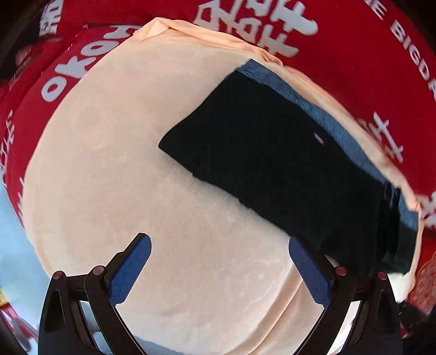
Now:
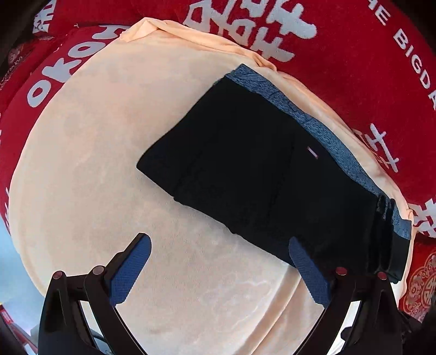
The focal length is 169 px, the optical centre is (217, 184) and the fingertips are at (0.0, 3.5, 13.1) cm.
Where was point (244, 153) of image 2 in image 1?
[256, 137]
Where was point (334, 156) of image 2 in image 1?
[340, 143]
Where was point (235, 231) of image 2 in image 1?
[250, 205]
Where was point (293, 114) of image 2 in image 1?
[299, 103]
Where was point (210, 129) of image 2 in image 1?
[224, 116]
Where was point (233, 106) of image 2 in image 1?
[244, 96]
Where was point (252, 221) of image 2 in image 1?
[265, 199]
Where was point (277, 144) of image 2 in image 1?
[286, 130]
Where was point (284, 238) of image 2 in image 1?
[295, 218]
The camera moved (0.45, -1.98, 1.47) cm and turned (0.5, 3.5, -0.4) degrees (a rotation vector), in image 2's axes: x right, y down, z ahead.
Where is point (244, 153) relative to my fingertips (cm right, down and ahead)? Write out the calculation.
Match in image 1: (256, 137)
Lens distortion: too large to triangulate
Estimated depth ≈ 17.0 cm
Right of the camera = (x - centre x) × depth / focal length = (244 - 217) × 17.0 / 169 = 2.7 cm
Down from the camera = (y - centre y) × depth / focal length = (153 - 184) × 17.0 / 169 = -3.1 cm
From the fingertips = (right, down, depth) - fingertips = (2.7, -3.1, 17.0) - (0.0, 3.5, 13.1) = (2.7, -6.6, 3.9) cm
Between the fingers? no
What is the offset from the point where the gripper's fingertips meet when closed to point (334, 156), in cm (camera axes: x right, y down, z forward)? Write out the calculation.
Match in image 1: (340, 143)
Lens distortion: too large to triangulate
Estimated depth ≈ 20.7 cm
Right of the camera ≈ 17.6 cm
Down from the camera ≈ -4.2 cm
From the fingertips = (right, down, depth) - fingertips = (17.6, -4.2, 20.7) - (0.0, 3.5, 13.1) = (17.6, -7.7, 7.6) cm
Between the fingers? no
